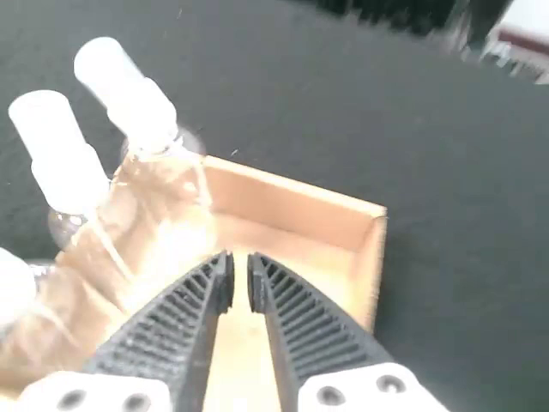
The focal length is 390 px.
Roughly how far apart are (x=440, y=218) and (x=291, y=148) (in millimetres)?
119

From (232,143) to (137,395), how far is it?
242mm

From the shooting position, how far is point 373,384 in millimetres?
76

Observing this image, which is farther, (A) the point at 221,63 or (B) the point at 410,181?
(A) the point at 221,63

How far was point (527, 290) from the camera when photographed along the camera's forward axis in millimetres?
251

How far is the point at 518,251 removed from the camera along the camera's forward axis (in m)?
0.265

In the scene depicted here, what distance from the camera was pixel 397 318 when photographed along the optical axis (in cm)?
24.0

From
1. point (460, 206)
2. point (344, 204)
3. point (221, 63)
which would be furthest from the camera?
point (221, 63)

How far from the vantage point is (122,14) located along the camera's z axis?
374mm

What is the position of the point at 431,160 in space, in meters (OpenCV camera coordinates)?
(0.125, -0.031, 0.300)

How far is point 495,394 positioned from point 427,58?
0.278 meters

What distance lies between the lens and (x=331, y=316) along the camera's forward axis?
10.0 centimetres

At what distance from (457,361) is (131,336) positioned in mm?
207

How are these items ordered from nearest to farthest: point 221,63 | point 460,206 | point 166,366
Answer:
point 166,366 → point 460,206 → point 221,63

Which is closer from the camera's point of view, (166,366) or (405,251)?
(166,366)

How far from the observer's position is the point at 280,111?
321 mm

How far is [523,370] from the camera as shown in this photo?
8.94 inches

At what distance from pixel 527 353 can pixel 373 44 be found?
0.916 feet

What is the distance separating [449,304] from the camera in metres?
0.245

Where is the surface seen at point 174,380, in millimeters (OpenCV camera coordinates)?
(-19, 37, 80)

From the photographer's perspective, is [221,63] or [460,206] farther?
[221,63]

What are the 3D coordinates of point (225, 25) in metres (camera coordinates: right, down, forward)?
(-0.042, -0.167, 0.371)

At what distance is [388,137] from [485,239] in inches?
4.04
